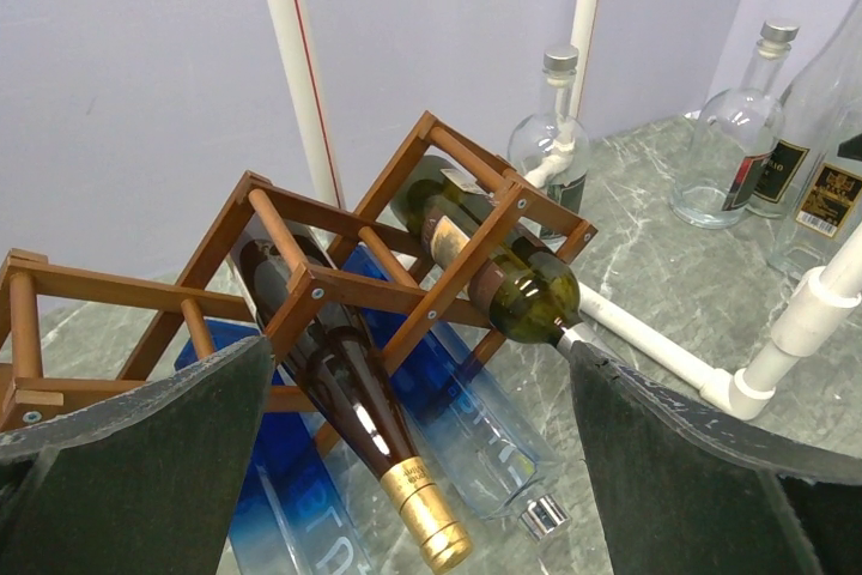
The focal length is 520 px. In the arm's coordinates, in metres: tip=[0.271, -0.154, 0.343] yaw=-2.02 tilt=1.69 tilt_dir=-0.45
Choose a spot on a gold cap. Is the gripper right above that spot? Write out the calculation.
Gold cap: at (439, 533)
Going straight down, the gripper lands: below the image
Gap right in the image ≈ 0.002 m
Gap up in the image ≈ 0.019 m
Image right, in the arm's axes = (cos(yaw), sin(yaw)) = (cos(-2.02), sin(-2.02)) = (-0.434, -0.901)
Image up, in the arm's axes = (-sin(yaw), cos(yaw)) = (0.901, -0.434)
Move = gap right × image right + gap up × image up = 0.002 × (-0.434, -0.901) + 0.019 × (0.901, -0.434) = (0.016, -0.010) m
Target = tip + move = (0.271, -0.154) + (0.016, -0.010) = (0.287, -0.164) m
Distance to move = √(0.016² + (-0.010)²) = 0.019 m
Lined up (within 0.02 m)? 0.019 < 0.02, so yes
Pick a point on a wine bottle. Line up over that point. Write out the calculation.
Wine bottle: at (334, 362)
Going straight down, the gripper lands: below the image
Gap right in the image ≈ -0.071 m
Gap up in the image ≈ 0.127 m
Image right, in the arm's axes = (cos(yaw), sin(yaw)) = (cos(-2.02), sin(-2.02)) = (-0.434, -0.901)
Image up, in the arm's axes = (-sin(yaw), cos(yaw)) = (0.901, -0.434)
Move = gap right × image right + gap up × image up = -0.071 × (-0.434, -0.901) + 0.127 × (0.901, -0.434) = (0.145, 0.009) m
Target = tip + move = (0.271, -0.154) + (0.145, 0.009) = (0.416, -0.145) m
Distance to move = √(0.145² + 0.009²) = 0.145 m
Lined up before moving (within 0.02 m)? 0.145 ≥ 0.02, so no
